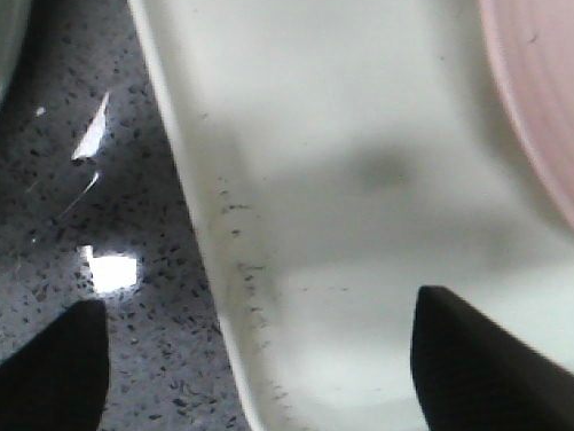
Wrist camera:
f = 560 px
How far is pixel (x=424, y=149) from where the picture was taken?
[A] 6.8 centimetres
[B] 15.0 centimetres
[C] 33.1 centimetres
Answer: B
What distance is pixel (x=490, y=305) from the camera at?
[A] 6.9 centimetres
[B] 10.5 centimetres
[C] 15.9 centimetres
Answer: C
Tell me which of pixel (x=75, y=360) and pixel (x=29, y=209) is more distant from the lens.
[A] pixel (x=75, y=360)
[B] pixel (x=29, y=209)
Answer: B
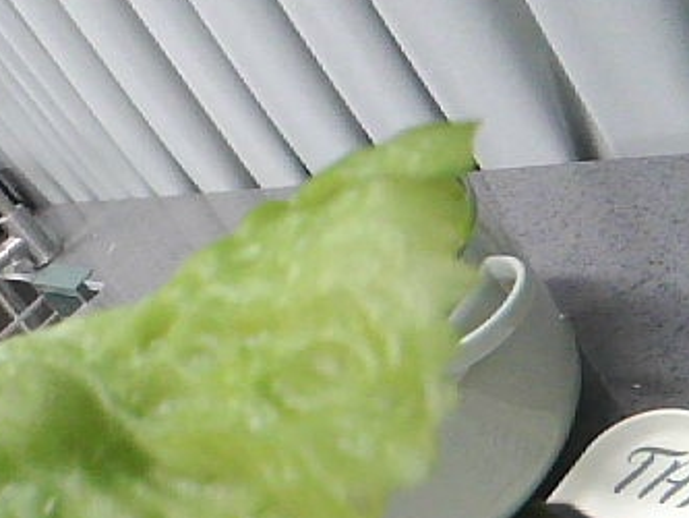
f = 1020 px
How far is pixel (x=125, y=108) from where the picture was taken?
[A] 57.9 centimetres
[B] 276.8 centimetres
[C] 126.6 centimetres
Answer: C
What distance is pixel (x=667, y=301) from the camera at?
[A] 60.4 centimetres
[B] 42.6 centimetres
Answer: A
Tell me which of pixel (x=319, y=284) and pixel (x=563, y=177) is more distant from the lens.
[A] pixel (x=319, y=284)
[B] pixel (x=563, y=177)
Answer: B
